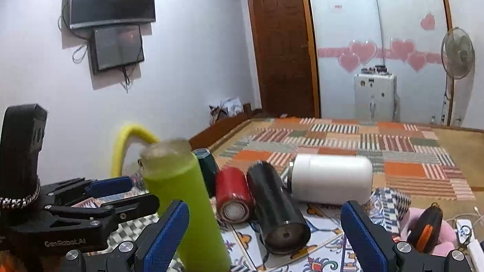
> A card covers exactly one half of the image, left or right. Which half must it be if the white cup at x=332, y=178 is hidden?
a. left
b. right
b.
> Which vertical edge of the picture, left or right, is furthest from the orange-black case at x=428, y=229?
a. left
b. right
a.
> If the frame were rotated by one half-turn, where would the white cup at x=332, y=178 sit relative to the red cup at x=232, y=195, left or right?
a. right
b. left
b.
